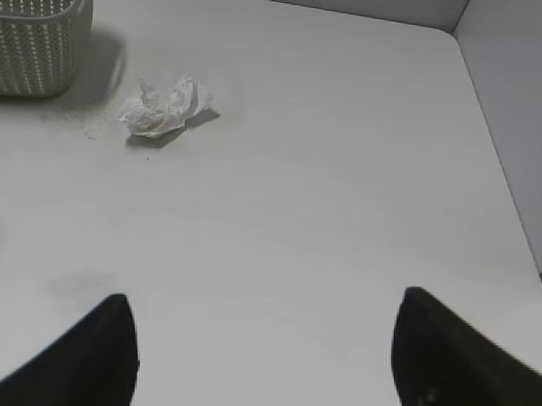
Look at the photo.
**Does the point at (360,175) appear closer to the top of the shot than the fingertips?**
Yes.

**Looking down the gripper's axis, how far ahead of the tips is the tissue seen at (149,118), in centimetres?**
About 35.3 cm along the axis.

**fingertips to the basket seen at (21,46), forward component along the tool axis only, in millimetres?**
The basket seen at (21,46) is 352 mm ahead.

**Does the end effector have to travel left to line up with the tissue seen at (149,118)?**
Yes.

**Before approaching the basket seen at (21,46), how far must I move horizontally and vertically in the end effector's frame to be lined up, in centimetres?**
Go 19.8 cm to the left and 3.6 cm up.

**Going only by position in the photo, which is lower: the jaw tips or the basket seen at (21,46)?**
The jaw tips are lower in the photo.

